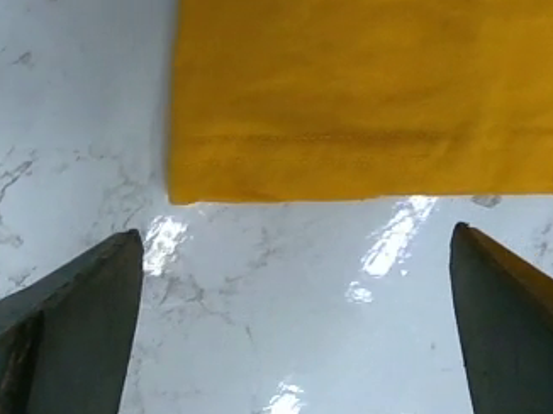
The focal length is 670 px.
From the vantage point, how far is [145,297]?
0.206 meters

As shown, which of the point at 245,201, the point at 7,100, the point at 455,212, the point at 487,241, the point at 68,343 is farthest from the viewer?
the point at 455,212

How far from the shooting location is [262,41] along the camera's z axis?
6.81 inches

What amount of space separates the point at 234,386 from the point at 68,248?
0.078 m

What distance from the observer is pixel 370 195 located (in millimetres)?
203

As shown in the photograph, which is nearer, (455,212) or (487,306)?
(487,306)

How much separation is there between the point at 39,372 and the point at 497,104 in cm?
15.4

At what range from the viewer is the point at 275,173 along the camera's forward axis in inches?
7.57

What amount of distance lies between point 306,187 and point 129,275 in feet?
0.236

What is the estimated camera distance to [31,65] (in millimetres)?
164

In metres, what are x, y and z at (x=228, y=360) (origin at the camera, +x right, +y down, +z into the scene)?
(-0.016, 0.051, 0.226)

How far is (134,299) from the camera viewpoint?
14.3cm

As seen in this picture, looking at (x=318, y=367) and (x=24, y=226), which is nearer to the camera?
(x=24, y=226)

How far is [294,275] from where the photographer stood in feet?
0.706

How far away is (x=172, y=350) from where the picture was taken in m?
0.218

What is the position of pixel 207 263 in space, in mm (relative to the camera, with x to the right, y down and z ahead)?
(-21, 17, 205)

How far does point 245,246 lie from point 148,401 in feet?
0.213

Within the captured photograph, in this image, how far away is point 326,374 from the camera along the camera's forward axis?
0.786 feet

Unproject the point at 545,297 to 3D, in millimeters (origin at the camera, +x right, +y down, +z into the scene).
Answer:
(41, 14, 100)

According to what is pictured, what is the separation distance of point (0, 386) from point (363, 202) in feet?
0.465

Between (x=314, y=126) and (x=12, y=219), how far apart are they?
0.284 ft

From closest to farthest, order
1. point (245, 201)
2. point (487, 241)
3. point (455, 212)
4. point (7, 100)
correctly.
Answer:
point (487, 241)
point (7, 100)
point (245, 201)
point (455, 212)

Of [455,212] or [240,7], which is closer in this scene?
[240,7]
